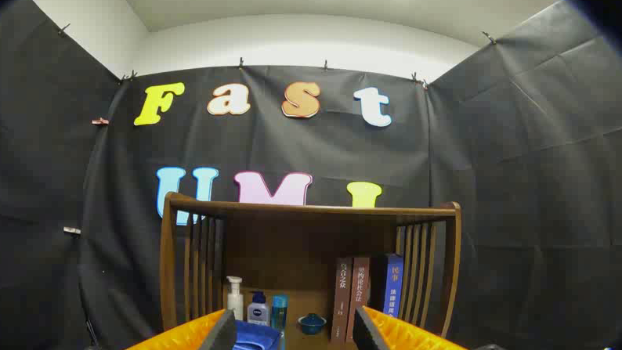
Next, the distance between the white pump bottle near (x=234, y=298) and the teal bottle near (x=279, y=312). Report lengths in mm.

124

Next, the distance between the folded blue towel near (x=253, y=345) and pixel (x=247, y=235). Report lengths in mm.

409

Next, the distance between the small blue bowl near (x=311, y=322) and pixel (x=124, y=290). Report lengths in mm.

1032

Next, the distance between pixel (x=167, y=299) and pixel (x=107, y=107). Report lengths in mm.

1537

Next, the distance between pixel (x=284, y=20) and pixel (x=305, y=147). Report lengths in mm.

1474

